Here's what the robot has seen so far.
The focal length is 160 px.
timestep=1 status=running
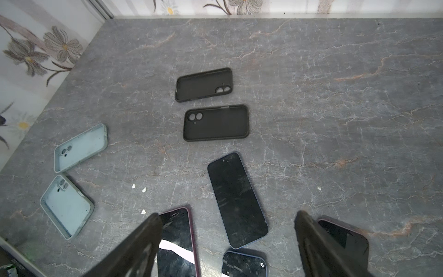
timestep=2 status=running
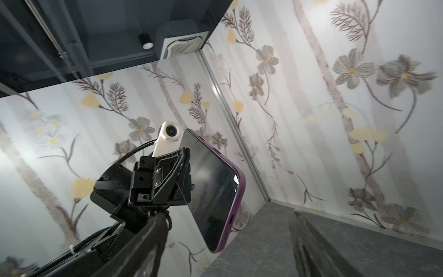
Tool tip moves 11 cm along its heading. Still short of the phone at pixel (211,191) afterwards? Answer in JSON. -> {"answer": false}
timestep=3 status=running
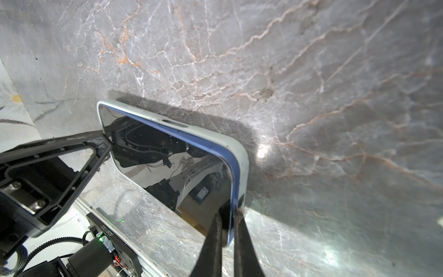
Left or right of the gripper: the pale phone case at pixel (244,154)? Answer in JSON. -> {"answer": "right"}
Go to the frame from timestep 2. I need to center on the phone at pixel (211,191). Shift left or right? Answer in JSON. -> {"answer": "left"}
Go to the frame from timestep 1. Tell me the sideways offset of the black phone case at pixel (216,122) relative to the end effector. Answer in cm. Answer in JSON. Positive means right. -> {"right_cm": -2.2}
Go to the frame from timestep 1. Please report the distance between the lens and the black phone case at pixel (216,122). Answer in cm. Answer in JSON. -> {"answer_cm": 35.9}
